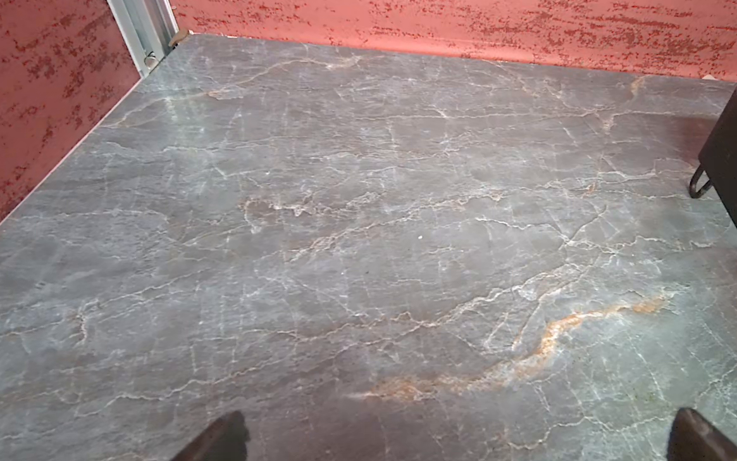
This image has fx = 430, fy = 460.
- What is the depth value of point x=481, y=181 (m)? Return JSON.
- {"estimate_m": 0.283}
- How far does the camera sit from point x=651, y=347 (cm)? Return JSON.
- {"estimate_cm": 19.8}
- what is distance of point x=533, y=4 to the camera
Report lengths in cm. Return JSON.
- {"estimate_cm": 36.9}
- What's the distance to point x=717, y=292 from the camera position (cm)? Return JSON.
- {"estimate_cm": 21.3}
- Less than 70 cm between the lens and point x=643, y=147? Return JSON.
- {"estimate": true}
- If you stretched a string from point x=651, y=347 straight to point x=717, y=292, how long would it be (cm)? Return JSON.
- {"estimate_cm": 6.1}
